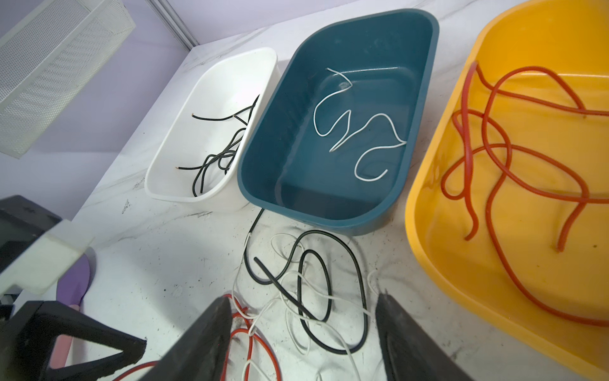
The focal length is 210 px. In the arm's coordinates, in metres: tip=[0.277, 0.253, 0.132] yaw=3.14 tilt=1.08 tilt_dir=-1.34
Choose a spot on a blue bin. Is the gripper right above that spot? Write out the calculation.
Blue bin: pixel (299, 180)
Spot straight below the gripper: (353, 316)
Offset right in the picture ≈ -0.045 m
Offset up in the picture ≈ 0.138 m
Picture right, in the arm's axes = (cos(yaw), sin(yaw)) = (cos(3.14), sin(3.14)) = (-1.000, 0.002)
Picture up, in the arm's axes = (-sin(yaw), cos(yaw)) = (-0.002, -1.000)
Move = offset right × picture right + offset up × picture up = -0.045 × (-1.000, 0.002) + 0.138 × (-0.002, -1.000) = (0.045, -0.138) m
New position = tip + move = (0.277, 0.253) + (0.045, -0.138) = (0.322, 0.115) m
Distance to move = √(0.045² + (-0.138)²) = 0.145 m
Lined up (within 0.02 m)? 0.145 ≥ 0.02, so no
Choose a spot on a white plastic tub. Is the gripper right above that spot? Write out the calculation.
White plastic tub: pixel (242, 77)
Spot straight below the gripper: (353, 316)
Offset right in the picture ≈ -0.138 m
Offset up in the picture ≈ 0.345 m
Picture right, in the arm's axes = (cos(yaw), sin(yaw)) = (cos(3.14), sin(3.14)) = (-1.000, 0.002)
Picture up, in the arm's axes = (-sin(yaw), cos(yaw)) = (-0.002, -1.000)
Move = offset right × picture right + offset up × picture up = -0.138 × (-1.000, 0.002) + 0.345 × (-0.002, -1.000) = (0.137, -0.345) m
New position = tip + move = (0.277, 0.253) + (0.137, -0.345) = (0.414, -0.092) m
Distance to move = √(0.137² + (-0.345)²) = 0.371 m
Lined up (within 0.02 m)? 0.371 ≥ 0.02, so no
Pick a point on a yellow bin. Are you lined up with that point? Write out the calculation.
Yellow bin: pixel (527, 228)
Spot straight below the gripper: (353, 316)
Offset right in the picture ≈ 0.140 m
Offset up in the picture ≈ 0.050 m
Picture right, in the arm's axes = (cos(yaw), sin(yaw)) = (cos(3.14), sin(3.14)) = (-1.000, 0.002)
Picture up, in the arm's axes = (-sin(yaw), cos(yaw)) = (-0.002, -1.000)
Move = offset right × picture right + offset up × picture up = 0.140 × (-1.000, 0.002) + 0.050 × (-0.002, -1.000) = (-0.140, -0.050) m
New position = tip + move = (0.277, 0.253) + (-0.140, -0.050) = (0.137, 0.203) m
Distance to move = √((-0.140)² + (-0.050)²) = 0.149 m
Lined up (within 0.02 m)? 0.149 ≥ 0.02, so no
